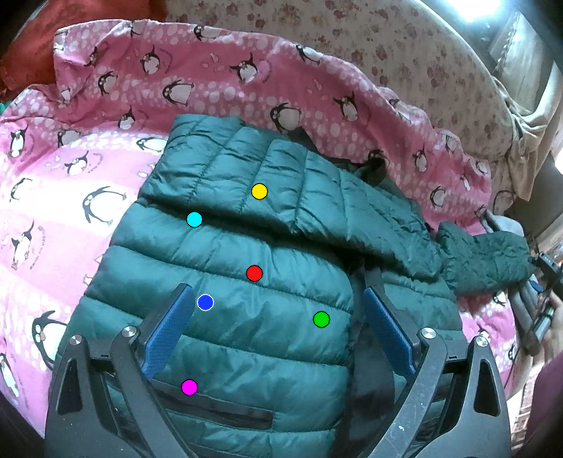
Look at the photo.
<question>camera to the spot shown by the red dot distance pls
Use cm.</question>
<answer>I'd estimate 15.9 centimetres.</answer>
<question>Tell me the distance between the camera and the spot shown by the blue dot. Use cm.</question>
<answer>Roughly 13.3 centimetres from the viewpoint.</answer>
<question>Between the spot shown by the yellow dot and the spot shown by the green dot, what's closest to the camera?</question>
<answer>The spot shown by the green dot is nearer.</answer>
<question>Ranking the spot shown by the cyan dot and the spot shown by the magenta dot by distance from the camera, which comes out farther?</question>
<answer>The spot shown by the cyan dot.</answer>
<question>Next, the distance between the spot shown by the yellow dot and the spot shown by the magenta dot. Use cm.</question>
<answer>Roughly 16.5 centimetres.</answer>
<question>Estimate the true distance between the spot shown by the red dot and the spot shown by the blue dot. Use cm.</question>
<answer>About 4.3 centimetres, straight-line.</answer>
